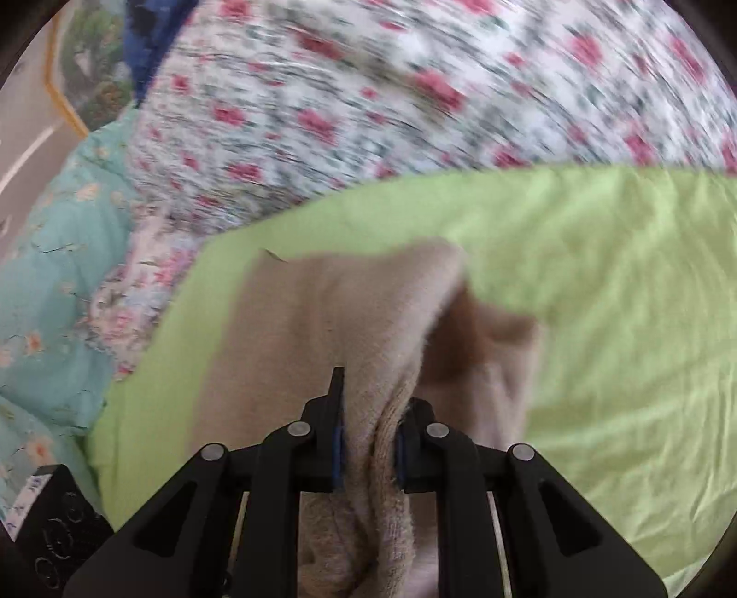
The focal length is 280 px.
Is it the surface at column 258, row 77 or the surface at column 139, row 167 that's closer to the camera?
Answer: The surface at column 258, row 77.
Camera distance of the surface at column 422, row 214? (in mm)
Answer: ~252 millimetres.
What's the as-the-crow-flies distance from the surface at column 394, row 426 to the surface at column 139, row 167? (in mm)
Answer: ~724 millimetres.
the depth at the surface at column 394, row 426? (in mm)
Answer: ~82 millimetres.
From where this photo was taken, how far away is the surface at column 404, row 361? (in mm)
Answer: ~92 millimetres.
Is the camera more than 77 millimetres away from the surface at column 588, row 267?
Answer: Yes.
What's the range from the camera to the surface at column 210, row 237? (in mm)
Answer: ~541 millimetres.
